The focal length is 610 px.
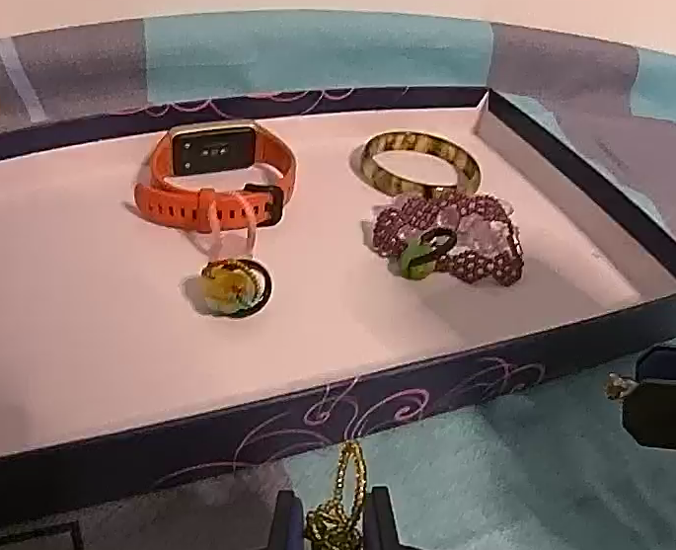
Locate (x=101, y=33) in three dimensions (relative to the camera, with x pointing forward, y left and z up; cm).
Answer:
(33.9, 14.5, 15.5)

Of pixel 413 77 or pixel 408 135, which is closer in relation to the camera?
pixel 408 135

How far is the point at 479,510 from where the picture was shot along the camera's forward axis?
16.7cm

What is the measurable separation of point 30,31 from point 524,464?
0.367 meters

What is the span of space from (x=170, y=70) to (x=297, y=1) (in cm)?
10.0

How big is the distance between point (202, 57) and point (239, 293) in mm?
223

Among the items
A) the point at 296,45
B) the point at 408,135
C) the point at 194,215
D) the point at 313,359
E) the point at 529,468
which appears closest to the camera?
the point at 529,468

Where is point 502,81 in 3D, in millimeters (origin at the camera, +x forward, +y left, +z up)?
(456, -130, 157)

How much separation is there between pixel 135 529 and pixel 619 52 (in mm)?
534

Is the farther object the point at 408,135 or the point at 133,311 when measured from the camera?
the point at 408,135

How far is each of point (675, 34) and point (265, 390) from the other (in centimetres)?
55.9

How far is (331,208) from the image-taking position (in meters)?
0.276

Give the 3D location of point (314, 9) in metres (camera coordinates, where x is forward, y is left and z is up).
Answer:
(0.396, 0.016, 0.186)

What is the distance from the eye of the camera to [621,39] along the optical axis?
0.495 meters

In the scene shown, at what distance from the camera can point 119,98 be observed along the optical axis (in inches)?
14.23

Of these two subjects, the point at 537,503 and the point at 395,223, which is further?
the point at 395,223

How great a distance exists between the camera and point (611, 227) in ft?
0.916

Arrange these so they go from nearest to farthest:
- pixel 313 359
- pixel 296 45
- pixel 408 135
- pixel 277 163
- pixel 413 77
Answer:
1. pixel 313 359
2. pixel 277 163
3. pixel 408 135
4. pixel 296 45
5. pixel 413 77

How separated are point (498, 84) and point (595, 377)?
0.309 m

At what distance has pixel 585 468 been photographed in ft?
0.600

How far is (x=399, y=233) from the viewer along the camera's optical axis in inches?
9.88

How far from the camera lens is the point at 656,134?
424 mm

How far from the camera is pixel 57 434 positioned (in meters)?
0.167
